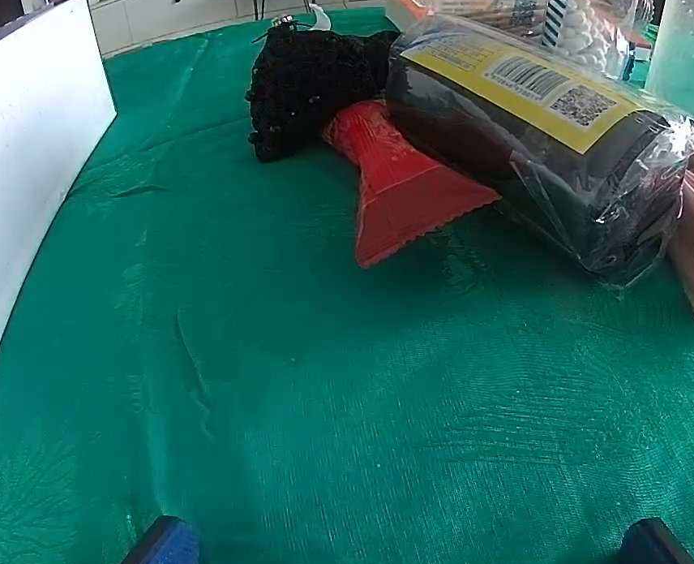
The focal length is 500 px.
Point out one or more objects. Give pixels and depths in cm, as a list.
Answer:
- red packet [400, 185]: 15.2 cm

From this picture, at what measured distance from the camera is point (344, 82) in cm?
21.5

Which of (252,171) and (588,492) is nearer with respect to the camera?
(588,492)

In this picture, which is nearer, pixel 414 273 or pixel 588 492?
pixel 588 492

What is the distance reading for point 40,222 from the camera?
0.214 metres

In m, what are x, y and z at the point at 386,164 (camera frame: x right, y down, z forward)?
(0.012, -0.039, 0.163)

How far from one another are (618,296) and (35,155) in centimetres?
26.1

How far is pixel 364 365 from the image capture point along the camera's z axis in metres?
0.140

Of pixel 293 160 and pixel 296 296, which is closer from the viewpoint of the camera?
pixel 296 296

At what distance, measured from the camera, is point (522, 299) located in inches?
6.06

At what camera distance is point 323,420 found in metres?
0.127

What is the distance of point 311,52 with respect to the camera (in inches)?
8.27

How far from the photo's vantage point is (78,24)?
0.247 metres

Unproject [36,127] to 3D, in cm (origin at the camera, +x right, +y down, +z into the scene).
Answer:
(-15.6, -8.4, 20.9)

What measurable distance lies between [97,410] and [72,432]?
0.035 feet

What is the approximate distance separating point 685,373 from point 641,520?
6.0cm

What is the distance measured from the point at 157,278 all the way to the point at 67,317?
0.039m

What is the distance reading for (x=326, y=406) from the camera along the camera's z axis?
5.15 inches
